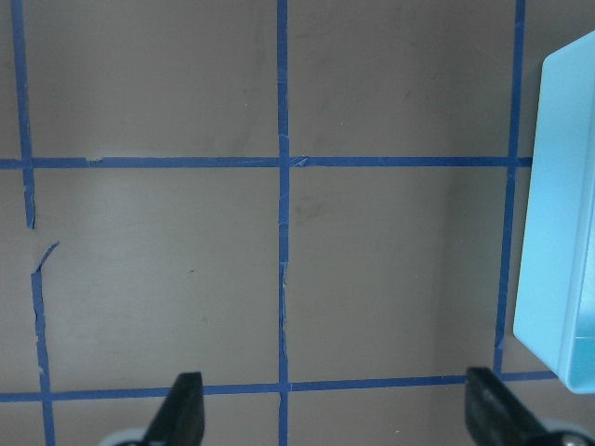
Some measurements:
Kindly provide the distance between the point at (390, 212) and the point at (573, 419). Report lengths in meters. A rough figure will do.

0.33 m

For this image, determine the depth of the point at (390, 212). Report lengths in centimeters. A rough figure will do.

Approximately 45 cm.

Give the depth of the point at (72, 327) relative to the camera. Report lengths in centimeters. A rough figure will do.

I'd say 44 cm.

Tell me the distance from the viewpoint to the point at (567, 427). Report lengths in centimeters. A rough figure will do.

The depth is 50 cm.

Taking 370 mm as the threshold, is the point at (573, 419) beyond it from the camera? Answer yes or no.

yes

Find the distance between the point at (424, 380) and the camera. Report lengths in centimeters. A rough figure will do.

48 cm or so.

